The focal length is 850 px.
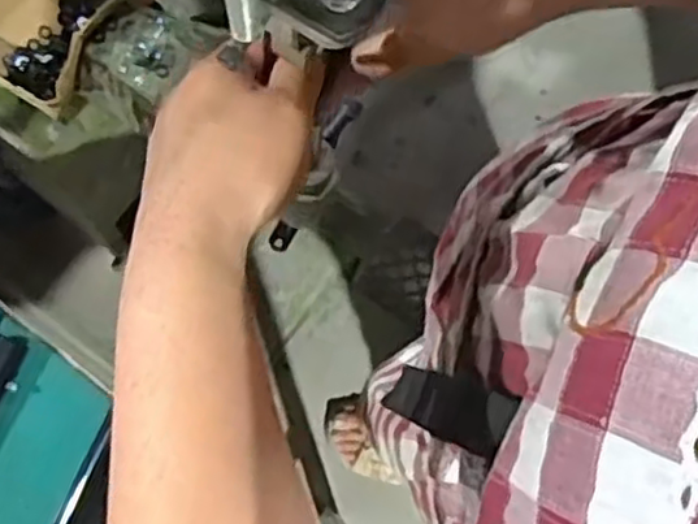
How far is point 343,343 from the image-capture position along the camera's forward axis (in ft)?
4.581

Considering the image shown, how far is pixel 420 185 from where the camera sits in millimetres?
1361

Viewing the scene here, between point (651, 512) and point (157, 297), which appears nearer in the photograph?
point (651, 512)

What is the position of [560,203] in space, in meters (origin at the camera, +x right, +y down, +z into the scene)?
(0.100, -0.028, 0.415)

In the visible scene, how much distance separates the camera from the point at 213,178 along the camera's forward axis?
316mm

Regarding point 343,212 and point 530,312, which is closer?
point 530,312

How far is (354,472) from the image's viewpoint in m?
1.345

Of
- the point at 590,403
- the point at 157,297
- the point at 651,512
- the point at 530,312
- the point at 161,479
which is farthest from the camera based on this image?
the point at 530,312

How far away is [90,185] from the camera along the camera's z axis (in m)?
1.054

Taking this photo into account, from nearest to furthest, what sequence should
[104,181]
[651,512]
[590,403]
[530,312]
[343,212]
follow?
[651,512] < [590,403] < [530,312] < [104,181] < [343,212]

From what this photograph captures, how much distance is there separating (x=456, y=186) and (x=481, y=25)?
1015 mm

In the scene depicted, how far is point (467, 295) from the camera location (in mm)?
460

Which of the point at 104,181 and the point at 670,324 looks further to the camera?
the point at 104,181

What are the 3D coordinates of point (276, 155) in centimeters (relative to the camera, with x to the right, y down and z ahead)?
(-2.8, -4.1, 32.5)

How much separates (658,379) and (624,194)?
17.7cm

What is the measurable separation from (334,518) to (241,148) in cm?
108.8

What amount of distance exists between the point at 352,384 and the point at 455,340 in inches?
37.47

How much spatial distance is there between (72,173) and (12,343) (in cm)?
50.9

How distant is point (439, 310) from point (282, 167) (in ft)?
0.681

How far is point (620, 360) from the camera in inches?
9.19

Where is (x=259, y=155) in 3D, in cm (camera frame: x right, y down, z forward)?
(-3.5, -4.1, 32.2)

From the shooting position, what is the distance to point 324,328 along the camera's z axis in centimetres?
138.7

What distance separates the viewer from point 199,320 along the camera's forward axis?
0.296 metres
